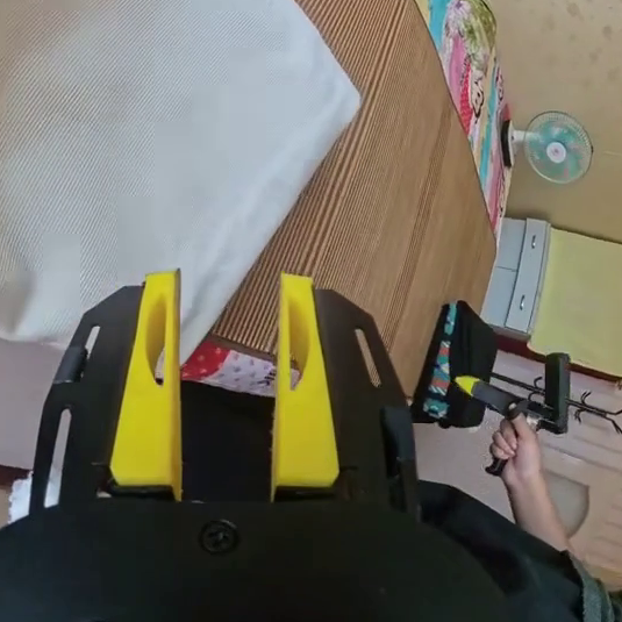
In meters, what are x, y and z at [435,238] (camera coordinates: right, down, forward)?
(0.293, -0.158, 0.731)

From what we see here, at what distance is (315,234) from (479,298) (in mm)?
1113

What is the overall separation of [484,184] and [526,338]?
1.45 metres

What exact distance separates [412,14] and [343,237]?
0.47 m

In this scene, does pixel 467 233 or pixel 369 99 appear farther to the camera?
pixel 467 233

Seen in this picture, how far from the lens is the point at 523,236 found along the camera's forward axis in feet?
6.87

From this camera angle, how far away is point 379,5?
1.217ft

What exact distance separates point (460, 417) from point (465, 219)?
55.4 cm

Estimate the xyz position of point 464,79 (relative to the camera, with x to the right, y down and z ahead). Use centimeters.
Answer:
(48.2, -63.4, 75.7)

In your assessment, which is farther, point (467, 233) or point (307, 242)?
point (467, 233)

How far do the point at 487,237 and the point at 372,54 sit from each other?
0.99m

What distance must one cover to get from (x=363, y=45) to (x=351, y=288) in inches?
13.86

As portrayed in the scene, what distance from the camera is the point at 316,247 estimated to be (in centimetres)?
39.4

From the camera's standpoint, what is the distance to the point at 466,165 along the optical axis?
0.83 m

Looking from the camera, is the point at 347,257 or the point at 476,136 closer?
the point at 347,257

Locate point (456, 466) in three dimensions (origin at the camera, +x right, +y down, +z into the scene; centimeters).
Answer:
(118.1, 120.9, 234.8)

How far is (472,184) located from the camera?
901 millimetres

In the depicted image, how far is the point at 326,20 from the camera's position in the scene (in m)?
0.30

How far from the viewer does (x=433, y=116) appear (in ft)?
1.94

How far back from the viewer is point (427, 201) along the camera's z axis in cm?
64.8

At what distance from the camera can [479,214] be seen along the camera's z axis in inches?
40.32
